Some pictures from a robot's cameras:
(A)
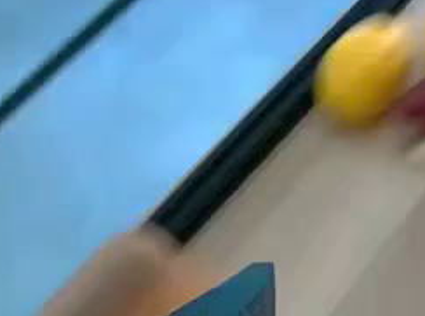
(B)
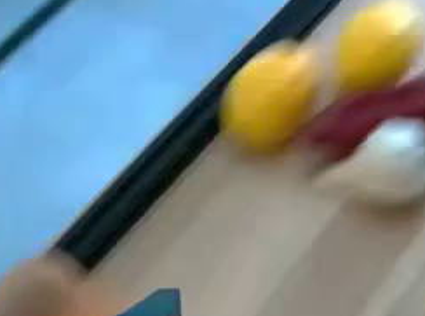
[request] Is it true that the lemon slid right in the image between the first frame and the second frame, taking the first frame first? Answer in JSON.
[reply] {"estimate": "no"}
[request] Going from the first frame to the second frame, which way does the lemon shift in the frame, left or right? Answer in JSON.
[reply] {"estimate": "left"}
